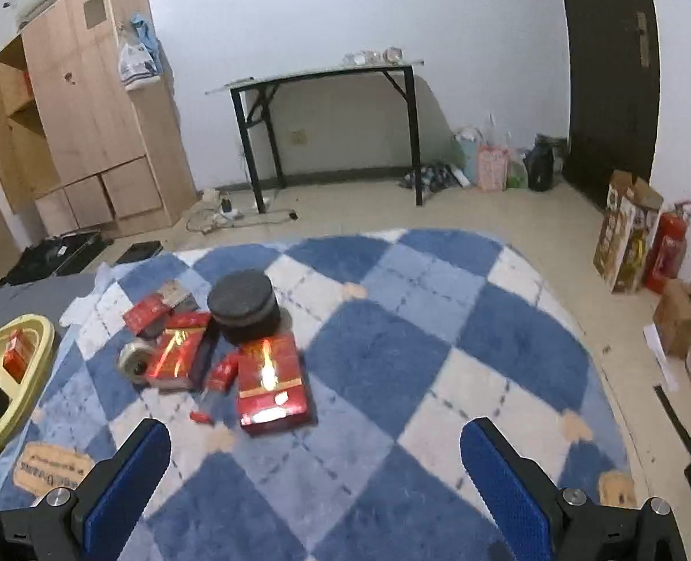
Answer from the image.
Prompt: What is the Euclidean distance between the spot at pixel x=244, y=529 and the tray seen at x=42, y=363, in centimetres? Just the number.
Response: 44

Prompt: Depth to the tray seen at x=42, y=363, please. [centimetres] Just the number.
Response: 41

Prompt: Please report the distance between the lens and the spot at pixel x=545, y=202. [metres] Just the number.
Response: 1.86

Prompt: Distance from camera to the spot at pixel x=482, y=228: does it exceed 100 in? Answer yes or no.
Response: No

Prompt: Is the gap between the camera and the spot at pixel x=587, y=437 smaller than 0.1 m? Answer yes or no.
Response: No

